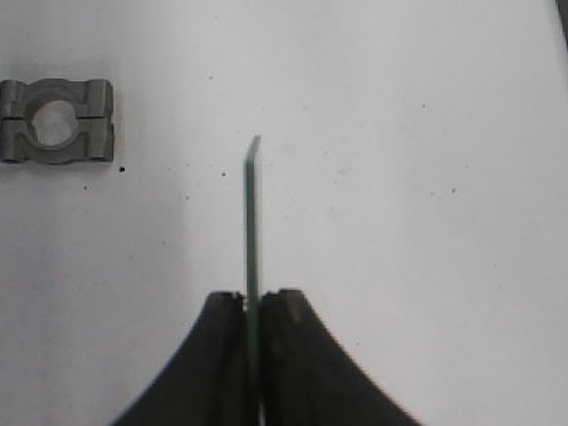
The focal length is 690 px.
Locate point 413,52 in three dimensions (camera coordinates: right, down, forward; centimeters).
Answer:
(6.0, -7.5, 32.2)

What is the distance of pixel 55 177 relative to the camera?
31.7 centimetres

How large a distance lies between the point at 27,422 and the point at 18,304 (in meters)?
0.051

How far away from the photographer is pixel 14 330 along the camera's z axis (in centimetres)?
30.6

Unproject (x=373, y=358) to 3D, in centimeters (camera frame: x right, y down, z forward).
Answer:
(3.8, 6.2, 30.1)

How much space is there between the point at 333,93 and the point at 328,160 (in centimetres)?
3.2

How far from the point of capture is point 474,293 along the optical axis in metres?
0.304

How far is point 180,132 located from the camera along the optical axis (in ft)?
1.048

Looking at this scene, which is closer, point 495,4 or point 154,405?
point 154,405

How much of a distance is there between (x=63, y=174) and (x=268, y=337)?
0.768ft

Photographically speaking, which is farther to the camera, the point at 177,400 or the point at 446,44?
the point at 446,44

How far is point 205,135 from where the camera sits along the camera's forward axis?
319mm

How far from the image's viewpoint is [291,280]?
30.7 centimetres

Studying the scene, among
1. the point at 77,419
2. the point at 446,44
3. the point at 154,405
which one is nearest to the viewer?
the point at 154,405

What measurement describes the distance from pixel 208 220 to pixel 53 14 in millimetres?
130

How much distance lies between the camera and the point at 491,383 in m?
0.298

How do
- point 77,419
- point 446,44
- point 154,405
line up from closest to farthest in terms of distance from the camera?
point 154,405 → point 77,419 → point 446,44

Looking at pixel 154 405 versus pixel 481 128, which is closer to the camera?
pixel 154 405

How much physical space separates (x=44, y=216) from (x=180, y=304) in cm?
7.6

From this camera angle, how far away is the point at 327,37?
12.80 inches

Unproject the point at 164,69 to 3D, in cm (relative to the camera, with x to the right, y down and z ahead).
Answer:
(-5.7, -6.9, 32.5)

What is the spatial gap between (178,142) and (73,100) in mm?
52

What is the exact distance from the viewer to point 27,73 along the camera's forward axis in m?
0.326
